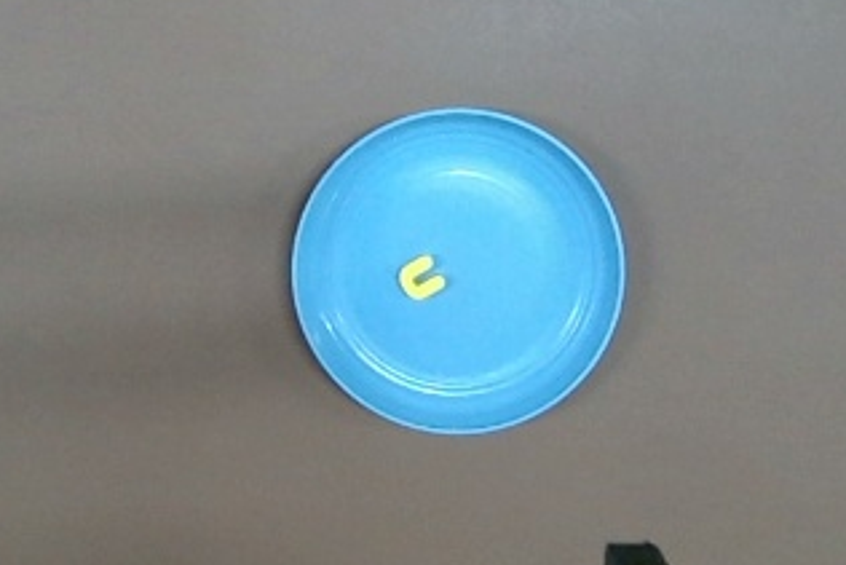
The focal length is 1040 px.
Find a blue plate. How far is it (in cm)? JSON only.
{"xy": [456, 247], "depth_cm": 63.3}
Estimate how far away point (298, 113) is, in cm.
63.3
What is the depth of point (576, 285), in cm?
62.8
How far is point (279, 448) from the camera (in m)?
0.662
